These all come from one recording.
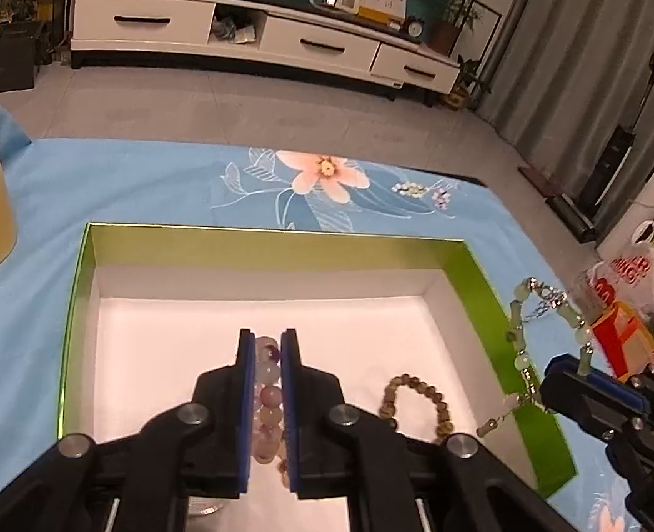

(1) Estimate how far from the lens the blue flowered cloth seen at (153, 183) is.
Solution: Somewhere near 320 mm.
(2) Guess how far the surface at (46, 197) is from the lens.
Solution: About 264 mm.
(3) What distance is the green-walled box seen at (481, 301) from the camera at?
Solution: I'd estimate 282 mm.
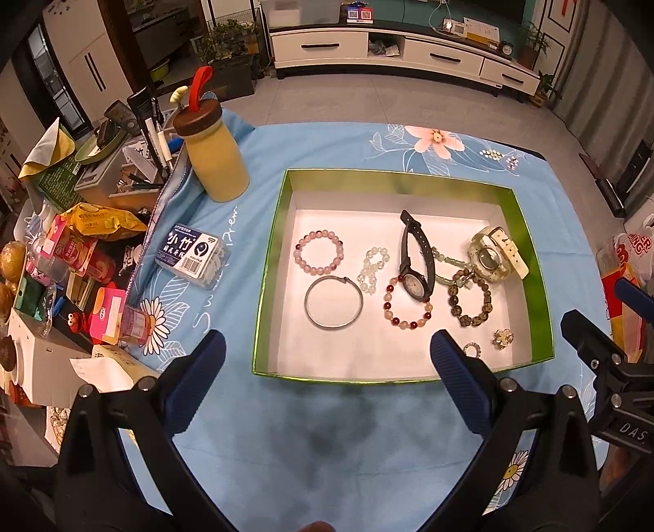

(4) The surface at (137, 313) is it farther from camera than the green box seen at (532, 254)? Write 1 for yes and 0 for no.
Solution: 1
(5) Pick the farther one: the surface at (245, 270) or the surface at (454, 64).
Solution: The surface at (454, 64), by depth.
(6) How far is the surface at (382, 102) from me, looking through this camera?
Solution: I'd estimate 1209 mm.
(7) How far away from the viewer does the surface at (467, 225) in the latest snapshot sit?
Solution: About 299 mm.
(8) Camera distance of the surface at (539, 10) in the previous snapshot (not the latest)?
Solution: 1852 mm, roughly.
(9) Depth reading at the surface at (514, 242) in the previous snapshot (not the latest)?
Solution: It's 492 mm away.
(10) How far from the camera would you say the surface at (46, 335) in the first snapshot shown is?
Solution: Looks like 195 mm.
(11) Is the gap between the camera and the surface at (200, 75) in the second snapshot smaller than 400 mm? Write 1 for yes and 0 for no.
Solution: 1
